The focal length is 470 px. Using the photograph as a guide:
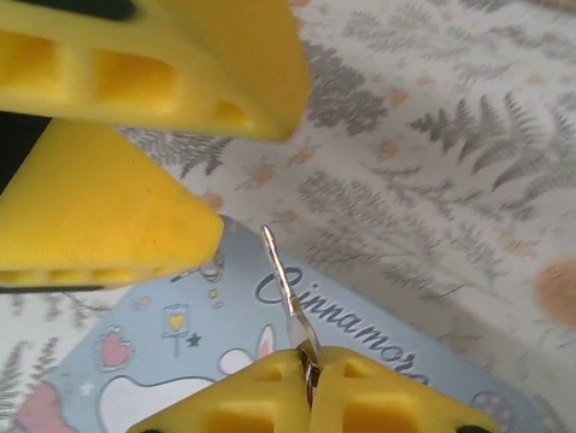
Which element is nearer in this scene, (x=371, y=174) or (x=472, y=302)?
(x=472, y=302)

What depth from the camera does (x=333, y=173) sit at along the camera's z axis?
0.34 m

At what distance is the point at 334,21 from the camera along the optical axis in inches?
17.33

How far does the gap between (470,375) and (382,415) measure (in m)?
0.13

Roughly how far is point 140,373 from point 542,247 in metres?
0.24

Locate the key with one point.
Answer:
[283, 278]

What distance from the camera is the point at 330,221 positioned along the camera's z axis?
1.038 feet

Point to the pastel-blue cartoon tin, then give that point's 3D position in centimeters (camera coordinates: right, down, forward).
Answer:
[215, 322], at (-3.1, 4.5, 20.5)

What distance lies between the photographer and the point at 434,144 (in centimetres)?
34.5

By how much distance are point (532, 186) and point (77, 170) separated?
0.29 meters

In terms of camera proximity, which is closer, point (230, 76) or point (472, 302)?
point (230, 76)

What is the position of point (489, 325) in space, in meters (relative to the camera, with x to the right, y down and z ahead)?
(0.115, 0.062, 0.267)

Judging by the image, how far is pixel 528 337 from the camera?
0.858 ft

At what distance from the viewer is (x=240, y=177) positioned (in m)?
0.34

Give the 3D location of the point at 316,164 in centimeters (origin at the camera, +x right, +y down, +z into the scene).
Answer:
(2.1, -3.8, 34.5)

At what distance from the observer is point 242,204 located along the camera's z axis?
331mm

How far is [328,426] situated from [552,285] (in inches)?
10.25

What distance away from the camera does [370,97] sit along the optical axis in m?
0.38

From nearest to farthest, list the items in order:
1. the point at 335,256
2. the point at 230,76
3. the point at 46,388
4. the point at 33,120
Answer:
the point at 230,76 < the point at 33,120 < the point at 46,388 < the point at 335,256
